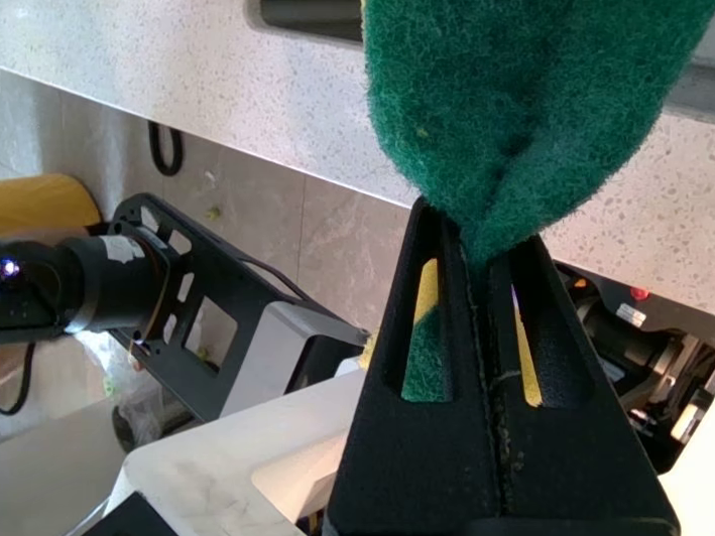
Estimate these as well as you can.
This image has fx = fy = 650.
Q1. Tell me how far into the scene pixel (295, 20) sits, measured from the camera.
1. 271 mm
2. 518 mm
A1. 2. 518 mm

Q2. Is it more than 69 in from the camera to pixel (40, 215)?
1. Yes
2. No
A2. 1. Yes

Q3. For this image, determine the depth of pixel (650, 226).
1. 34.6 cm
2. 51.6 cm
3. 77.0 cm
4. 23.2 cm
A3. 1. 34.6 cm

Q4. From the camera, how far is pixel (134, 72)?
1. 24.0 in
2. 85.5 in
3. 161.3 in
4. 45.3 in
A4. 1. 24.0 in

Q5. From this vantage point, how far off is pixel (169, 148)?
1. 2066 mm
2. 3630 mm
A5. 1. 2066 mm

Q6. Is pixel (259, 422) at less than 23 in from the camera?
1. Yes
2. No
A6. 1. Yes

